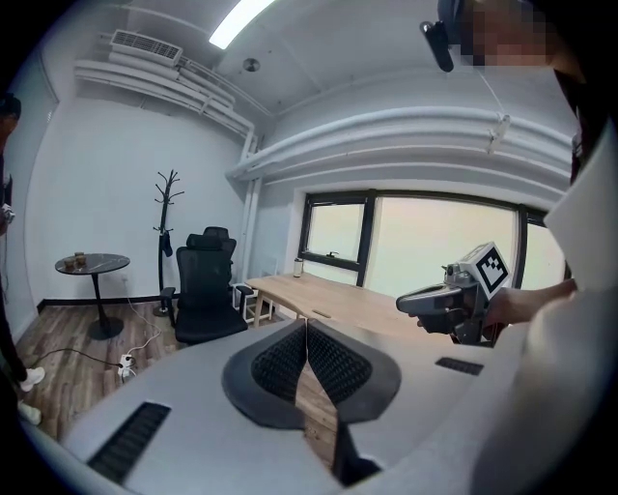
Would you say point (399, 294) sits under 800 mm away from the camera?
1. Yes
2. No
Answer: 2
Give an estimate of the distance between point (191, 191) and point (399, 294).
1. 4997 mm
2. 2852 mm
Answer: 2
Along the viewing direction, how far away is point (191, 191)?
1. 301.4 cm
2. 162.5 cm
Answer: 2
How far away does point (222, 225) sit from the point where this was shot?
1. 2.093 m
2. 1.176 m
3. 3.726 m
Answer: 1
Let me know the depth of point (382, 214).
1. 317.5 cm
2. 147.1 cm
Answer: 2
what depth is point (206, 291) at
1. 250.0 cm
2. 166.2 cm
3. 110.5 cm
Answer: 3
